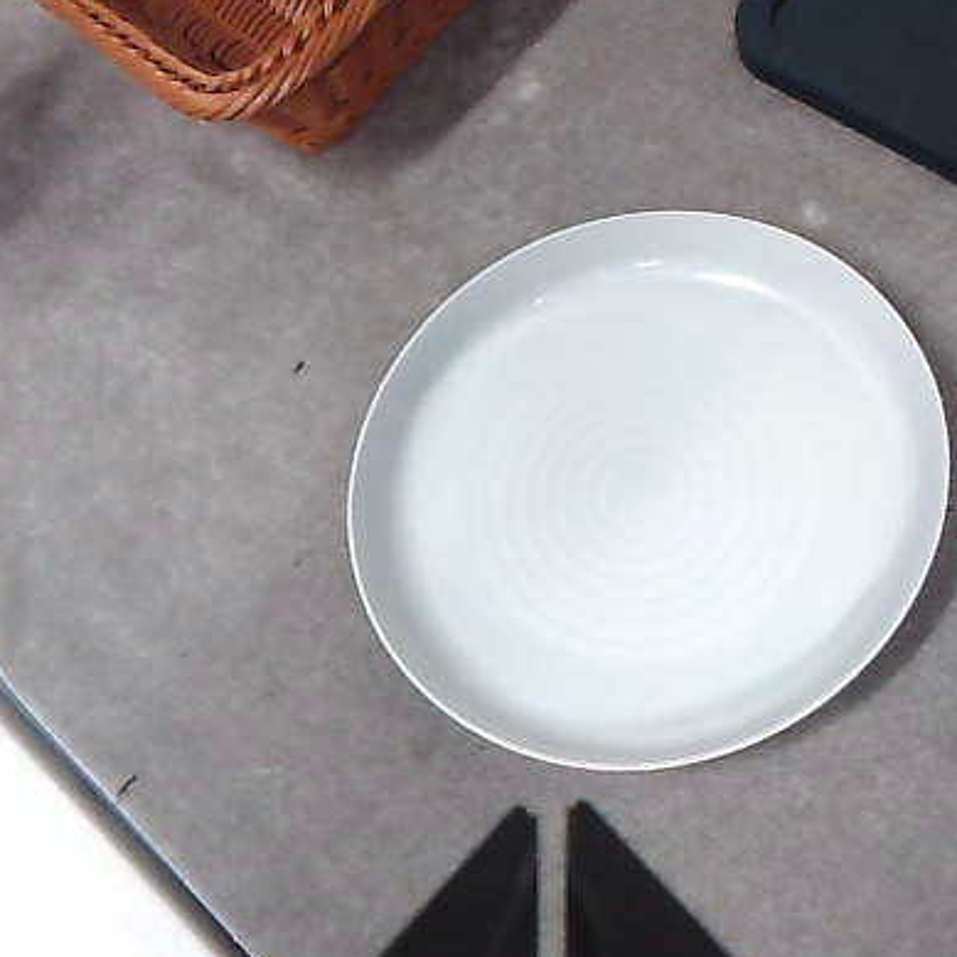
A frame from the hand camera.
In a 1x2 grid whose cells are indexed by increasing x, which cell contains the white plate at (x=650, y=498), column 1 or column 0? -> column 1
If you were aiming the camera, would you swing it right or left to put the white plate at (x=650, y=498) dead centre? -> right
